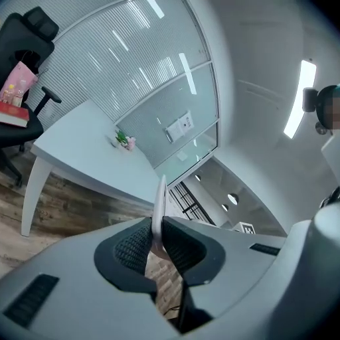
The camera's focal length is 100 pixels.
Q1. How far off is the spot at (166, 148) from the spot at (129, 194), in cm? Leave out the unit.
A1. 151.5

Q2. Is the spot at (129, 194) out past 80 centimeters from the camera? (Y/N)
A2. N

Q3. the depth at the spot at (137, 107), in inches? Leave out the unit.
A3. 40.3

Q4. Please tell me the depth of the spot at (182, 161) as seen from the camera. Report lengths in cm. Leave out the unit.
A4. 239.1

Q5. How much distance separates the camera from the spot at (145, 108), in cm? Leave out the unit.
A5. 111.5

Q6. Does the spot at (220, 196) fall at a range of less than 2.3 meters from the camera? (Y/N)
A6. N

